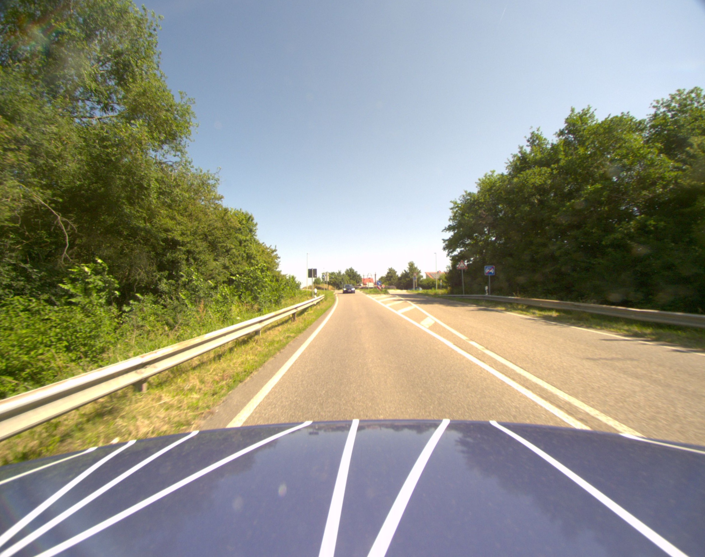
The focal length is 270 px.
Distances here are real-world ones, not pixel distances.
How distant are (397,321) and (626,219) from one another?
44.1ft

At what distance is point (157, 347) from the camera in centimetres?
733

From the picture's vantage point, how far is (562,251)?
15.2 m

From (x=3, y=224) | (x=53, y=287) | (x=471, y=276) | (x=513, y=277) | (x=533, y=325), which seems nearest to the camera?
(x=3, y=224)

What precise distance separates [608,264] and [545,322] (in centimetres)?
571

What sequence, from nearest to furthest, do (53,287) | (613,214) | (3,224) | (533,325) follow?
(3,224)
(533,325)
(53,287)
(613,214)

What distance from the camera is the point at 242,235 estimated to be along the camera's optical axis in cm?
2206

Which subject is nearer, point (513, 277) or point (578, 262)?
point (578, 262)

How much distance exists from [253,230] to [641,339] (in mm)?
24410

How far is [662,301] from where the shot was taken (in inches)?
411

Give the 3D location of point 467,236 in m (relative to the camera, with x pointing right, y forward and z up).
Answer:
(12.97, 30.27, 4.69)

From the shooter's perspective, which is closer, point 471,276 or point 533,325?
point 533,325

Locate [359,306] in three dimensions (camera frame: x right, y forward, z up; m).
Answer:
(0.47, 18.00, -1.96)

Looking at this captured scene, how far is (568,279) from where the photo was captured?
14.9 meters

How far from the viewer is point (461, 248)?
2912 centimetres

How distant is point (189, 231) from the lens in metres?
15.3

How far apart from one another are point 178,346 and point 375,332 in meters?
6.22

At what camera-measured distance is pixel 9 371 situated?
4.67m

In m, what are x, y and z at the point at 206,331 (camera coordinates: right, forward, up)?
(-5.23, 9.57, -1.90)

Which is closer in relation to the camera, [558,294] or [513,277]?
[558,294]

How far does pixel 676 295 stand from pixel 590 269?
13.3ft

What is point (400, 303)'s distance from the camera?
19726 millimetres

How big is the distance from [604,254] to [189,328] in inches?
786
